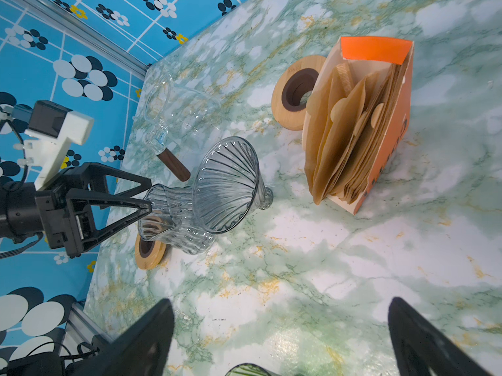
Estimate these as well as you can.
> If something struck the paper filters at column 339, row 147 on its left as seen in the photo, would the paper filters at column 339, row 147 move toward the edge or the middle of the frame?
The edge
> Flicking between left and right images of a stereo camera here, which would appear to jump less: the paper filters at column 339, row 147 or the grey dripper at column 227, row 184?
The grey dripper
> If the gripper slid straight sideways into the grey dripper at column 227, row 184, which side of the grey dripper at column 227, row 184, as the camera sees it, would take the hit, right or left?
Right
> To make more packing room between the gripper and the grey dripper at column 227, row 184, which direction should the grey dripper at column 227, row 184 be pushed, as seen from the camera, left or right?
Left
